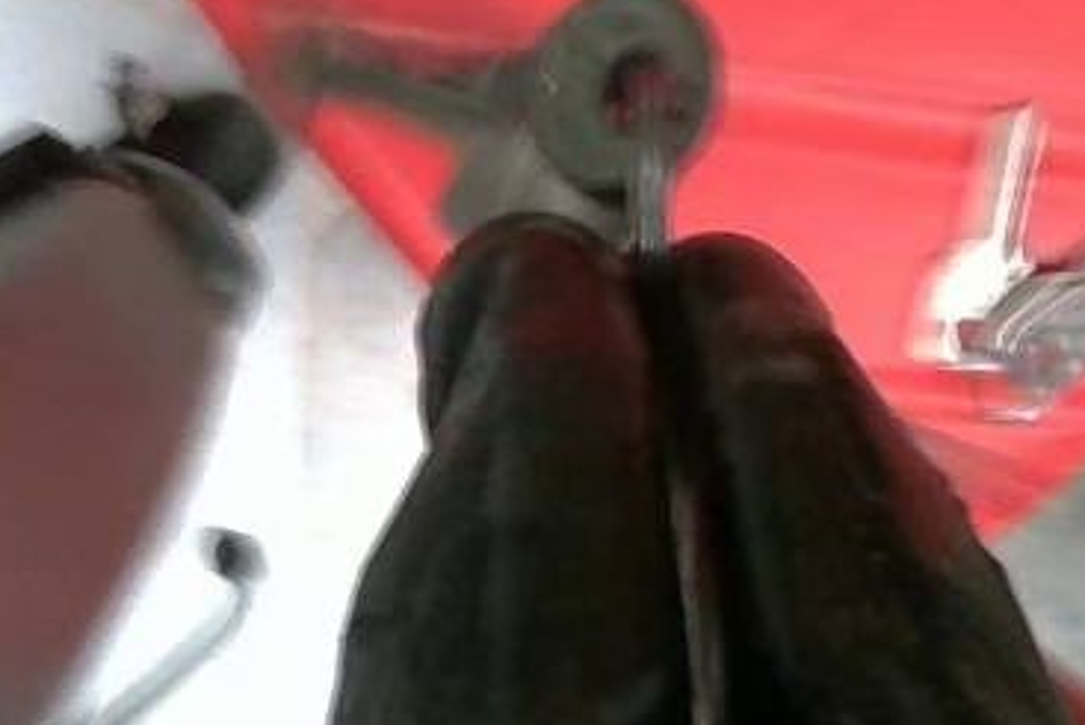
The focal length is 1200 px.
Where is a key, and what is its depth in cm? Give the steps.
Location: (980, 267)
Edges: (943, 364), (1040, 119)
Size in pixels = √((1040 - 943)² + (364 - 119)²) = 264 px
Physical size ≈ 4.9 cm
Depth = focal length × physical size / size in pixels = 1200 × 4.9 / 264 = 22.3 cm
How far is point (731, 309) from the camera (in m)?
0.079
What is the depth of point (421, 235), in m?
0.209
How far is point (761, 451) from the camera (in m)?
0.065
